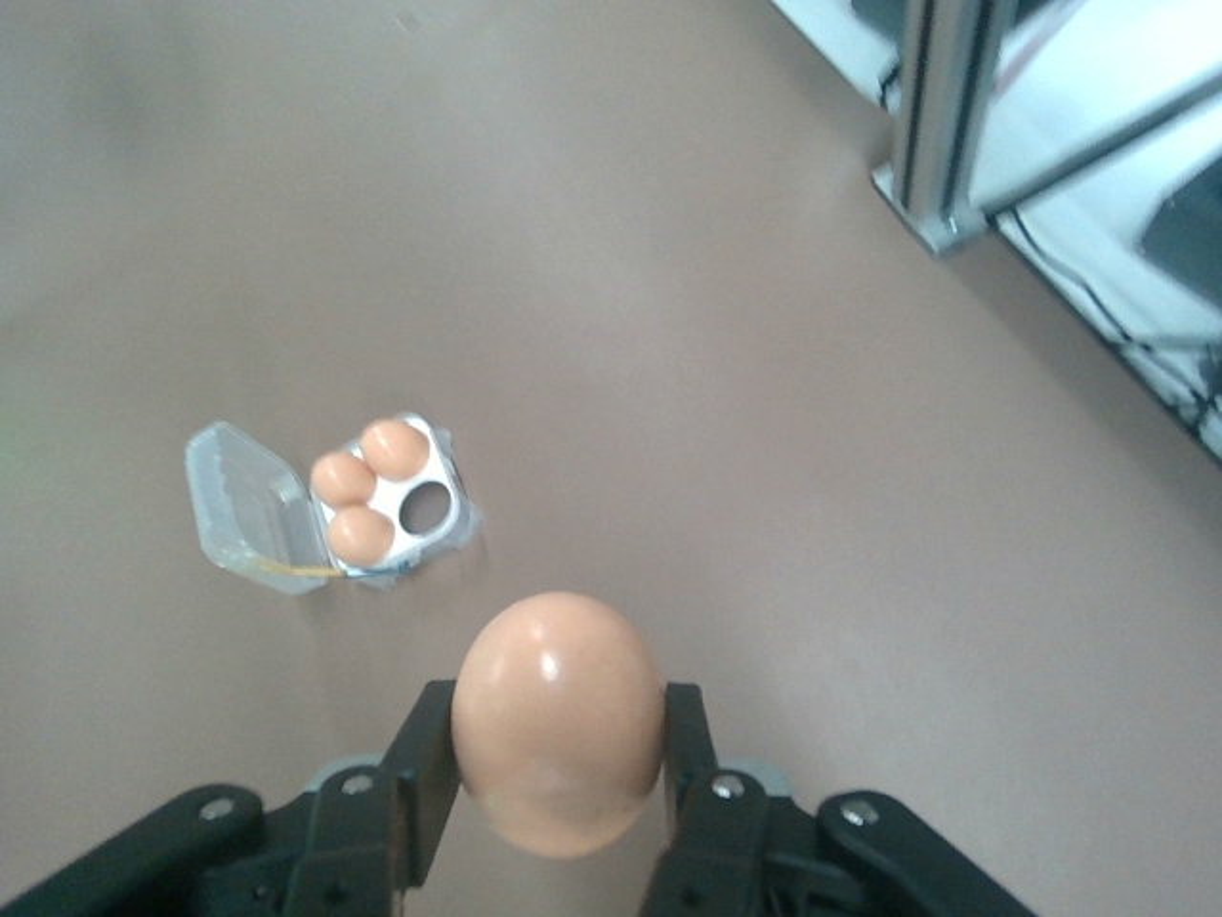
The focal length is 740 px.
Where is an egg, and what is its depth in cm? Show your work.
Position in the image: (558, 711)
Endpoints: (557, 593), (557, 856)
Size in pixels = 856 - 593 = 263 px
Actual size: about 4.9 cm
Distance = focal length * actual size / size in pixels = 740 * 4.9 / 263 = 13.8 cm
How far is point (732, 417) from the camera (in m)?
0.510
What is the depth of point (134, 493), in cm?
62.5
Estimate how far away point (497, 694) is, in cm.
13.5
